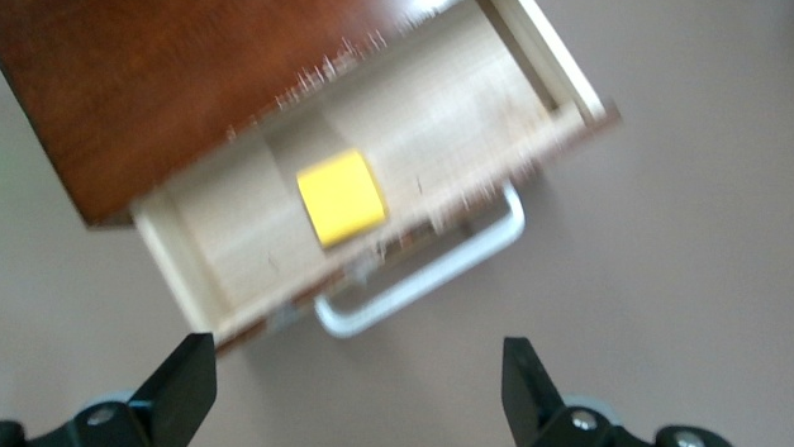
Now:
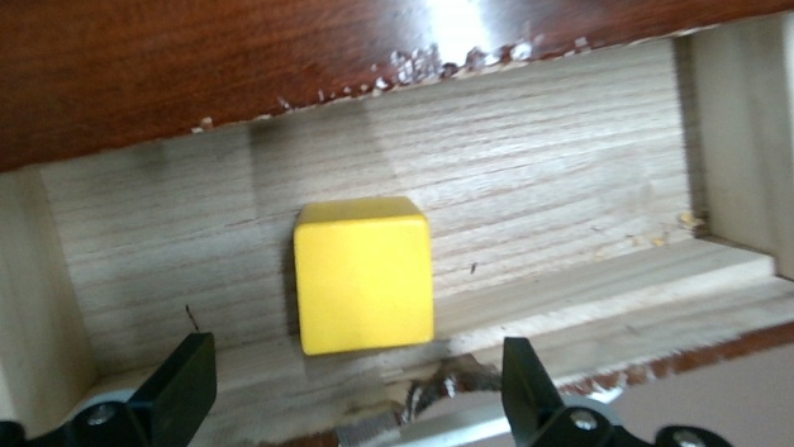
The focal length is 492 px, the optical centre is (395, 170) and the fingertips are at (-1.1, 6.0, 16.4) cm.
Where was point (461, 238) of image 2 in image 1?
[406, 172]
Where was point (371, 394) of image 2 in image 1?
[358, 251]
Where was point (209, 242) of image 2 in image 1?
[270, 219]
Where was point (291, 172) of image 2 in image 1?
[300, 167]
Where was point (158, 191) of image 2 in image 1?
[236, 199]
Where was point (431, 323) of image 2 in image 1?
[379, 207]
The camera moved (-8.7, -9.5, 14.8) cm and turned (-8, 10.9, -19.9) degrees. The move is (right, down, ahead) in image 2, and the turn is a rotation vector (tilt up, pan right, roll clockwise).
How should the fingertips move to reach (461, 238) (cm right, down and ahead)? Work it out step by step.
Same point in image 1: (406, 172)
Lens distortion: small
With the camera's turn undone = (406, 172) rotated by (8, -10.9, 19.9) degrees = (324, 91)
Disparity in y = 91 - 238 = -147 px
Pixels from centre = 91 - 170 = -79 px
Depth = (focal length * move down - pixels from centre * move ahead) / disparity = (492 * (-9.5) - (-79) * 14.8) / (-147) = (-4674 - (-1169.2)) / (-147) = -3504.8 / (-147) = 23.8 cm
Right of the camera = (x - centre x) * depth / focal length = (461 - 395) * 23.8 / 492 = 3.2 cm
Down from the camera = (y - centre y) * depth / focal length = (238 - 170) * 23.8 / 492 = 3.3 cm
From the fingertips = (right, down, depth) - fingertips = (3.2, 3.3, 23.8) - (-1.1, 6.0, 16.4) = (4.3, -2.7, 7.4) cm
Between the fingers? no
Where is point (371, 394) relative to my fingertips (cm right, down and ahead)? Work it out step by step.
Same point in image 1: (358, 251)
Lens distortion: small
With the camera's turn undone = (358, 251) rotated by (8, -10.9, 19.9) degrees = (250, 150)
Disparity in y = 150 - 394 = -244 px
Pixels from centre = 150 - 170 = -20 px
Depth = (focal length * move down - pixels from centre * move ahead) / disparity = (492 * (-9.5) - (-20) * 14.8) / (-244) = (-4674 - (-296)) / (-244) = -4378 / (-244) = 17.9 cm
Right of the camera = (x - centre x) * depth / focal length = (371 - 395) * 17.9 / 492 = -0.9 cm
Down from the camera = (y - centre y) * depth / focal length = (394 - 170) * 17.9 / 492 = 8.1 cm
From the fingertips = (right, down, depth) - fingertips = (-0.9, 8.1, 17.9) - (-1.1, 6.0, 16.4) = (0.2, 2.1, 1.5) cm
Between the fingers? no
